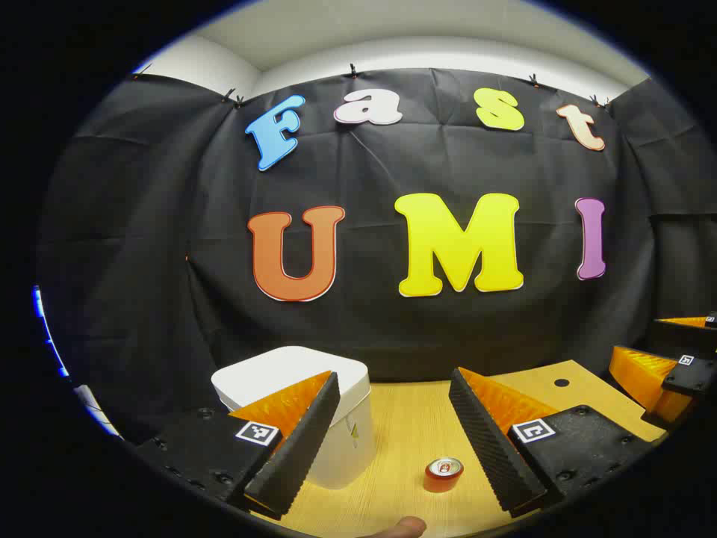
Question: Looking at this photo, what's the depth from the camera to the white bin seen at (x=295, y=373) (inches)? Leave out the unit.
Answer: 11.8

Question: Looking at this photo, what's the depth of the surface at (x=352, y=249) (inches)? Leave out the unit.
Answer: 24.0

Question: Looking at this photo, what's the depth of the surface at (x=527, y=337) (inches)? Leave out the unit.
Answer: 20.8

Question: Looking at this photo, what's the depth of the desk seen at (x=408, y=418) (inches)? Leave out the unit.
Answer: 18.3

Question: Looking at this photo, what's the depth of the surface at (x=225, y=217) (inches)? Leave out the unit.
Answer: 27.2

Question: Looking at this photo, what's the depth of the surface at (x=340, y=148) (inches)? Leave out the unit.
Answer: 24.9

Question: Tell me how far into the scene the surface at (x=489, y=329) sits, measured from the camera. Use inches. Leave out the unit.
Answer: 21.4

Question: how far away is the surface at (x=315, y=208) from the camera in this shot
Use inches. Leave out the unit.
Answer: 25.0

